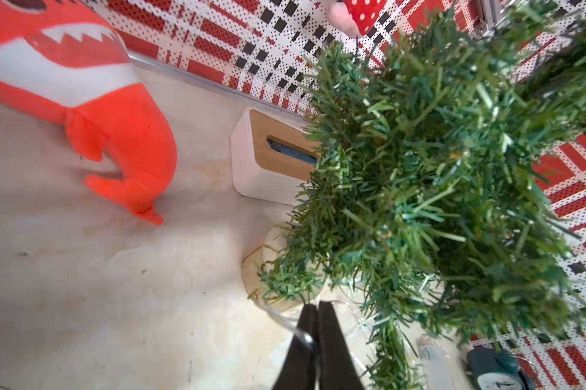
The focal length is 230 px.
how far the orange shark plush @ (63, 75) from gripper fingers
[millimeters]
It's 257mm.
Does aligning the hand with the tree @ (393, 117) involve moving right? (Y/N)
Y
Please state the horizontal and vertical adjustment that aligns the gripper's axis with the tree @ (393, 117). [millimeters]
Go 34mm right and 69mm up.
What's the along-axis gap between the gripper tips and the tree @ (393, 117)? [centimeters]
About 4cm, forward only.
